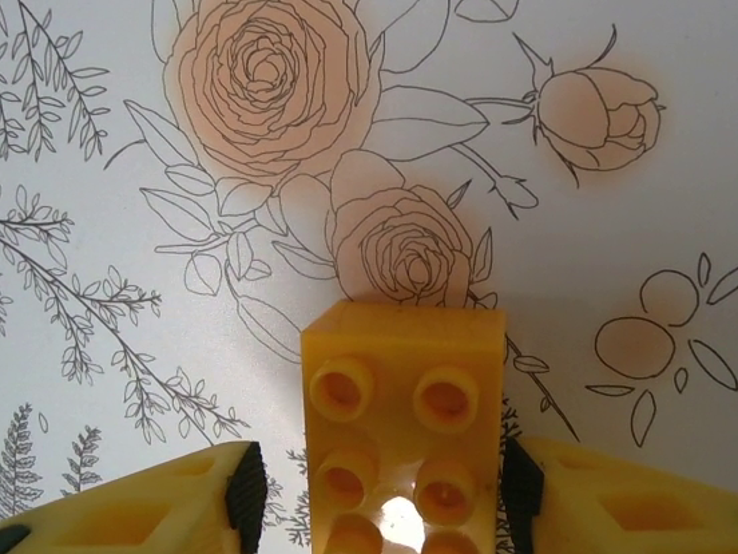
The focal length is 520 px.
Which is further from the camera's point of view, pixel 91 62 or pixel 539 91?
pixel 91 62

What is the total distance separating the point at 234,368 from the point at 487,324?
5.6 centimetres

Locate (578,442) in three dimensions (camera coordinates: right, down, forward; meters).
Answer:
(0.038, 0.030, 0.095)

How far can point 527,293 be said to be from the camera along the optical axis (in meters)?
0.091

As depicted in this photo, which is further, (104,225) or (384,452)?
(104,225)

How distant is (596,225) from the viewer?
85 millimetres

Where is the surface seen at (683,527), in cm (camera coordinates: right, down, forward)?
(4.0, 3.1, 6.5)

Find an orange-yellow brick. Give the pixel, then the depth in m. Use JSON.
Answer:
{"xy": [404, 394], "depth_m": 0.079}

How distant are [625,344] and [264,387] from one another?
0.070 metres

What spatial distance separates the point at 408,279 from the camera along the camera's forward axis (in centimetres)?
9.6

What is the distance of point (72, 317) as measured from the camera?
0.120 meters

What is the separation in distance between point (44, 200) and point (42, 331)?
3.1 cm

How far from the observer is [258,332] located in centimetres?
10.7

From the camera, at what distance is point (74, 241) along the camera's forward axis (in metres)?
0.115

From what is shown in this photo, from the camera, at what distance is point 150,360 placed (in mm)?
117

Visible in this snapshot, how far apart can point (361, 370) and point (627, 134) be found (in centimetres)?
5.6

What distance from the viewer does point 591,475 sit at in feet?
0.244

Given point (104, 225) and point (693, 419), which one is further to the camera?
point (104, 225)
